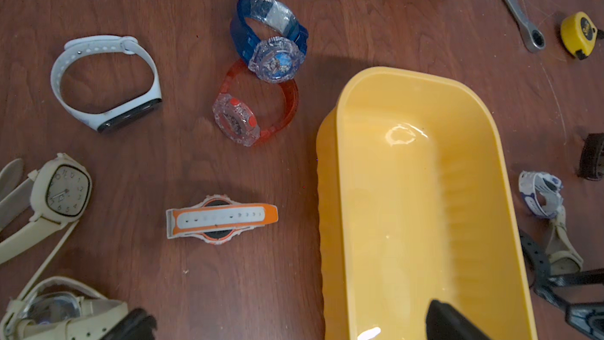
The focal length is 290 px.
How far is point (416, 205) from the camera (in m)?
0.283
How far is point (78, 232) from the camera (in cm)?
18.8
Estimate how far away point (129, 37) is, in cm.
21.0
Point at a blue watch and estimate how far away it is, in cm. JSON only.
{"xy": [275, 55], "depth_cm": 21.7}
